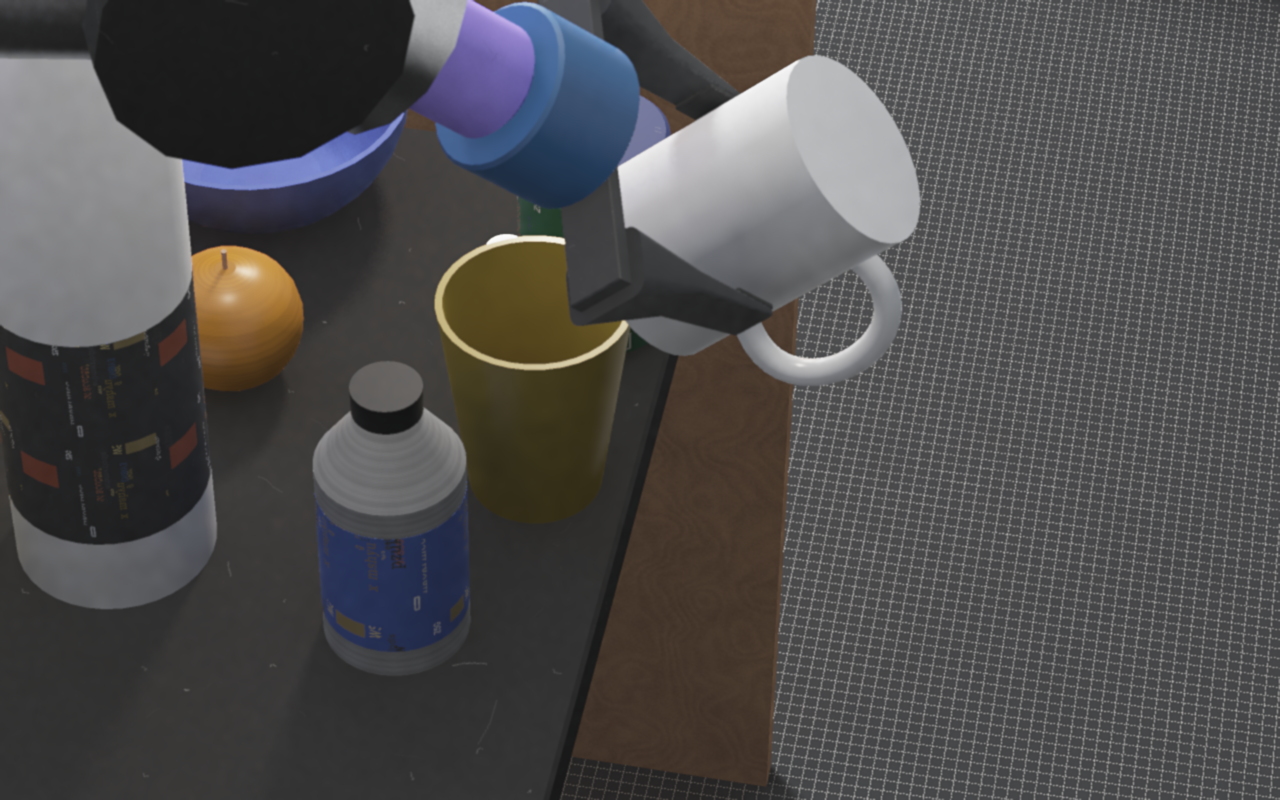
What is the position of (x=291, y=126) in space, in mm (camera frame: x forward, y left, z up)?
(1108, 106, 83)

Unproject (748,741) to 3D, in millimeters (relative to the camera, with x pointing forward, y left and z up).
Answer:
(2495, -75, -235)

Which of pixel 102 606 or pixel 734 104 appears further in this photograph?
pixel 102 606

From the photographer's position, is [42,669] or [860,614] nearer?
[42,669]

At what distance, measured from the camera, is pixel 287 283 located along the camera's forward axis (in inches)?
65.15

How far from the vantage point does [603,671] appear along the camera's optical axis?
97.39 inches

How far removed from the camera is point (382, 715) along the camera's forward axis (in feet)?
5.032

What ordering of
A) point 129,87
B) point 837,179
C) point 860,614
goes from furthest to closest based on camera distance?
point 860,614, point 837,179, point 129,87

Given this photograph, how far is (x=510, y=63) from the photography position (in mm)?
1178

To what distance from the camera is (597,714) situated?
2.505 metres

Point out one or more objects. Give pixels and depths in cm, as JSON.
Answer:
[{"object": "mug", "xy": [782, 208], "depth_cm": 124.4}, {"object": "cup", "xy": [523, 409], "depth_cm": 155.5}]

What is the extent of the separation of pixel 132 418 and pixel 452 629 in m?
0.165

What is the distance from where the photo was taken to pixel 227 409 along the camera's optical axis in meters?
1.667

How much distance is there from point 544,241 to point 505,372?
0.269 feet

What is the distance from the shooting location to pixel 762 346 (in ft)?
4.311

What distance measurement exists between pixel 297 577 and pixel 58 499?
0.117 m

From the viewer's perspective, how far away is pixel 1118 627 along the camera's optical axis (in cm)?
263.8

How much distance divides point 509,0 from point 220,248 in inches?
18.75
